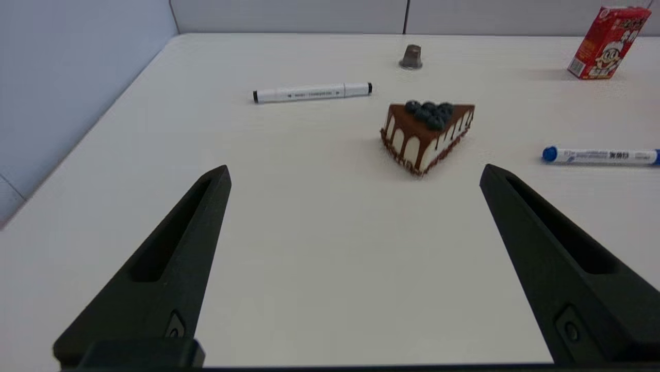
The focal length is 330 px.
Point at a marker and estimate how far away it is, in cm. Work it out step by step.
Pixel: (347, 89)
Endpoints: (253, 96), (372, 88)
Apparent size = √((372 − 253)² + (96 − 88)²) = 119 px
Actual size ≈ 15.2 cm
Distance from the camera = focal length × actual size / apparent size = 330 × 15.2 / 119 = 42.2 cm
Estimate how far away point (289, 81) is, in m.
0.465
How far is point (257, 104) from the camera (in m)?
0.422
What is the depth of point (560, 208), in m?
0.296
